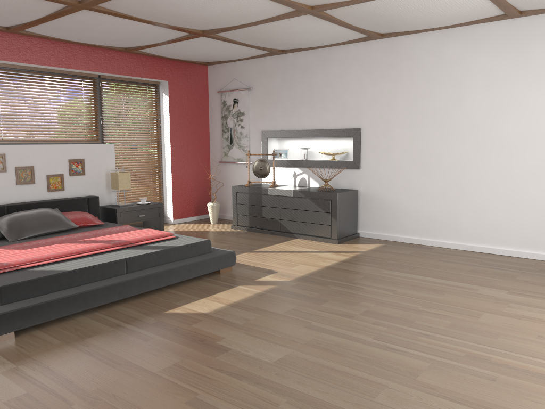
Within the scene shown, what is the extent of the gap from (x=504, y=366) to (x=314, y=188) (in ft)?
12.5

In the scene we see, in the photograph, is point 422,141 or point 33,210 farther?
point 422,141

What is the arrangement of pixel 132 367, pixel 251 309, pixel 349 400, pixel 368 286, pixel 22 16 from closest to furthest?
pixel 349 400 < pixel 132 367 < pixel 251 309 < pixel 368 286 < pixel 22 16

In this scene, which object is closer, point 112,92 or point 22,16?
point 22,16

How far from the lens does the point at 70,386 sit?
2.35 metres

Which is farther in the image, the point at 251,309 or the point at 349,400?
the point at 251,309

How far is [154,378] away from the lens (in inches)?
95.3

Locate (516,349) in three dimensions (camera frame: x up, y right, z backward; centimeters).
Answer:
(-84, 141, -273)

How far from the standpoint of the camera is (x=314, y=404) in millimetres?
2171

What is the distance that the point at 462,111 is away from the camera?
16.7 ft

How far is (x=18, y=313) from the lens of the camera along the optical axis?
115 inches

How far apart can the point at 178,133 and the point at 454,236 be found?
4.13m

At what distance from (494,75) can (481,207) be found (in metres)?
1.38

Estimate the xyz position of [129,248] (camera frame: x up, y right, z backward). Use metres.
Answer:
(-0.38, -1.23, -4.05)

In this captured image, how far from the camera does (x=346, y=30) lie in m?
4.95

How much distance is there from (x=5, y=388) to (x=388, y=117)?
469cm

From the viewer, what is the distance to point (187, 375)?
2452mm

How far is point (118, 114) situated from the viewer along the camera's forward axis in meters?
6.43

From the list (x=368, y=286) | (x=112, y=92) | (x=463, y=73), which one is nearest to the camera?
(x=368, y=286)

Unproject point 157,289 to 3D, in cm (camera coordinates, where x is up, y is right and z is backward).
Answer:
(-71, -95, -390)

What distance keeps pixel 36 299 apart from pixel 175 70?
15.2 feet

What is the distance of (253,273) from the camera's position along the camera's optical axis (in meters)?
4.37

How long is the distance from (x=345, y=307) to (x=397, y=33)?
323 cm
